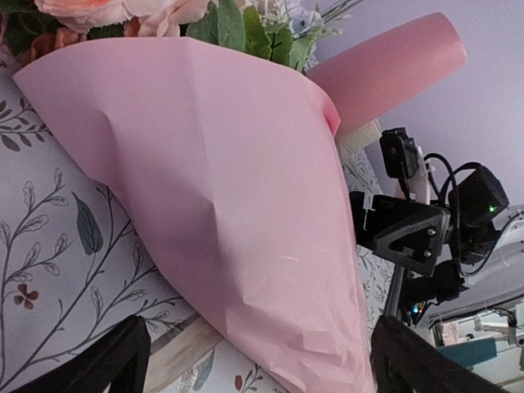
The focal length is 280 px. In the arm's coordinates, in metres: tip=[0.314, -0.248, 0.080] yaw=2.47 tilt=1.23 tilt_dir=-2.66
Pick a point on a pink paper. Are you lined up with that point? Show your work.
Pink paper: pixel (208, 138)
Where the gripper would land if it went straight down: (158, 336)
Gap right in the picture ≈ -0.032 m, after correcting for the viewing angle (in raw pixels, the point is right of the landing spot)
Gap up in the picture ≈ 0.073 m
Picture right, in the arm's axes = (cos(yaw), sin(yaw)) = (cos(2.47), sin(2.47)) = (-0.783, 0.622)
Picture up, in the arm's axes = (-sin(yaw), cos(yaw)) = (-0.622, -0.783)
Move = gap right * picture right + gap up * picture up = -0.032 * (-0.783, 0.622) + 0.073 * (-0.622, -0.783) = (-0.020, -0.077) m
Target = tip + move = (0.314, -0.248) + (-0.020, -0.077) = (0.294, -0.325) m
Length of the move = sqrt((-0.020)^2 + (-0.077)^2) = 0.080 m
Lined up (within 0.02 m)? 0.080 >= 0.02, so no
